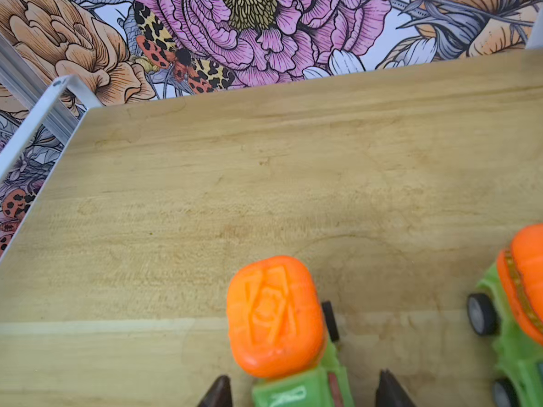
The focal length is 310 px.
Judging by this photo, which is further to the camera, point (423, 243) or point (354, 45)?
point (354, 45)

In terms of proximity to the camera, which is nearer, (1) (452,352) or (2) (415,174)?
(1) (452,352)

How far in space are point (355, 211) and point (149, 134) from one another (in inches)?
5.38

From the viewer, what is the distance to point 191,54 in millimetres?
490

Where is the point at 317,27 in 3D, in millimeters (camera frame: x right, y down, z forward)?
(59, -205, 387)

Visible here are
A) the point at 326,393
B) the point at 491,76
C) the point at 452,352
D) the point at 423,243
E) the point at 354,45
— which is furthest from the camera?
the point at 354,45

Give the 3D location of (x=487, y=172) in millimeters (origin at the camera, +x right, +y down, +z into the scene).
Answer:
(96, -13, 127)

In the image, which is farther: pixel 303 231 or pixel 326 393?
pixel 303 231

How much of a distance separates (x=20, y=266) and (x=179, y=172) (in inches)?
3.38

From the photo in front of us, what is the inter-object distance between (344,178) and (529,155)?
8.3 cm

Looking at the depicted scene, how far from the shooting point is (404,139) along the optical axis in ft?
0.490

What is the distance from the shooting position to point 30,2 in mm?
517

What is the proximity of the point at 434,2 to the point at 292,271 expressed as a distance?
0.364 meters

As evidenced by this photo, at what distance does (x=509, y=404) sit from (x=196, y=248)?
0.124m

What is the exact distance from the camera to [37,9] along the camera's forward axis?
0.523 m

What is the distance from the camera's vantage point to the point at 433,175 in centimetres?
13.4

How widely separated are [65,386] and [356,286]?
0.382 ft

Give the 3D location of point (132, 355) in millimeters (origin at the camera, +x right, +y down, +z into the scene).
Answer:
(-53, 55, 124)

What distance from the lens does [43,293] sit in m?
0.152

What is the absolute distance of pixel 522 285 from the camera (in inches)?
2.85

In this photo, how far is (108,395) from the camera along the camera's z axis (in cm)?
11.8

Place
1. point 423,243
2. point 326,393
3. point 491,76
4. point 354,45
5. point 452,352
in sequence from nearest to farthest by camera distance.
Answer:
point 326,393 → point 452,352 → point 423,243 → point 491,76 → point 354,45

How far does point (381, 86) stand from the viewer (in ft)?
0.573
